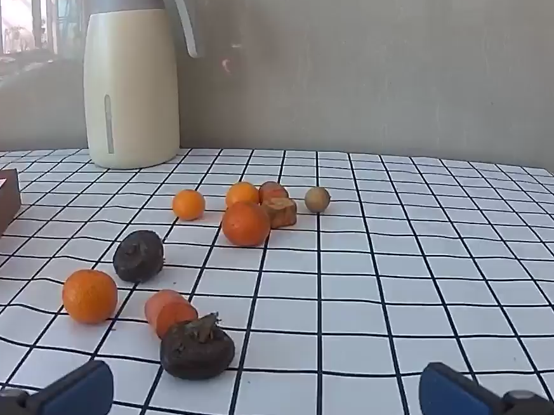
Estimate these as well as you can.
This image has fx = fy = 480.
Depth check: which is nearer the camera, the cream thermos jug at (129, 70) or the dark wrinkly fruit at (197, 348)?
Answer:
dark wrinkly fruit
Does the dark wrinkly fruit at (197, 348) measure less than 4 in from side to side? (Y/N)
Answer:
Y
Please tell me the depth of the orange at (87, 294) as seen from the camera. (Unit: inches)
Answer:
11.9
